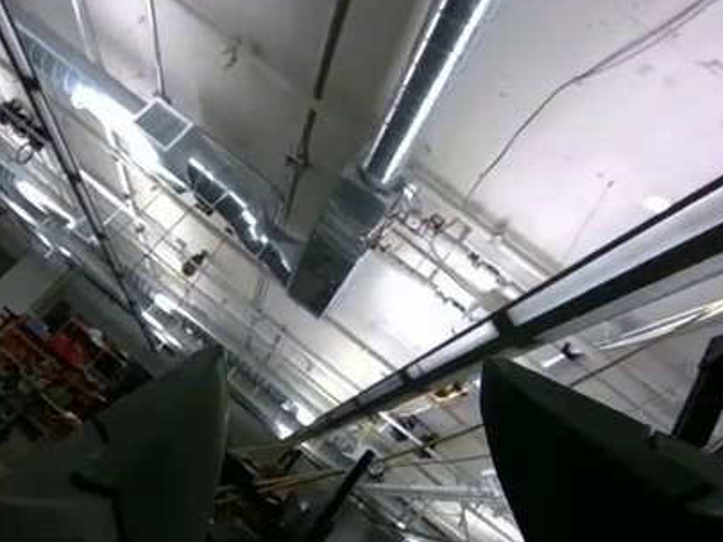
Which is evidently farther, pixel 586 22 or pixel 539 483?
pixel 586 22

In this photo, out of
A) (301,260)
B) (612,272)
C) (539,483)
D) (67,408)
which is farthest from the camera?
(67,408)

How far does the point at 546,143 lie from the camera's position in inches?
88.80

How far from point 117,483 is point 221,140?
366.8 cm

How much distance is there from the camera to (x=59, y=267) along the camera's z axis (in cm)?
503.7

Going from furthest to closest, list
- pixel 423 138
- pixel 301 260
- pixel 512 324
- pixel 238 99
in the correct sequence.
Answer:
pixel 301 260, pixel 238 99, pixel 423 138, pixel 512 324

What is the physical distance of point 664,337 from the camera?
2633 mm

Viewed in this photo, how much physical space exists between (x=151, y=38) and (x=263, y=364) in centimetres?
313.3

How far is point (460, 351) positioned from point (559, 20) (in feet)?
4.212

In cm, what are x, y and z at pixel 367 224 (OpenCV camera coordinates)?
(2.5, -23.4, 294.9)

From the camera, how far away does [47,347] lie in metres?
4.855

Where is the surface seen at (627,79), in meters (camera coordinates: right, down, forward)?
(0.829, -0.602, 1.911)

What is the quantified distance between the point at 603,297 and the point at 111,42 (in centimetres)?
315.4

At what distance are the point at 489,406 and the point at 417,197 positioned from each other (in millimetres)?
2833

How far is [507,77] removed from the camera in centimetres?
214.1

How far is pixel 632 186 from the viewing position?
2190mm

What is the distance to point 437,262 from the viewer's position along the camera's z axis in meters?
3.093

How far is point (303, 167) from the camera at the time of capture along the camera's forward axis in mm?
3263

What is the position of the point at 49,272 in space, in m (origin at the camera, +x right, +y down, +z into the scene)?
(-2.823, 0.015, 4.979)

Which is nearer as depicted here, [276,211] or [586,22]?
[586,22]

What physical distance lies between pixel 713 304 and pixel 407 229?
1.375m

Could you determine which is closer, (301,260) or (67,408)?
(301,260)

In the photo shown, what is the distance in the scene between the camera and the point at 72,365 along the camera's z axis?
16.202 ft
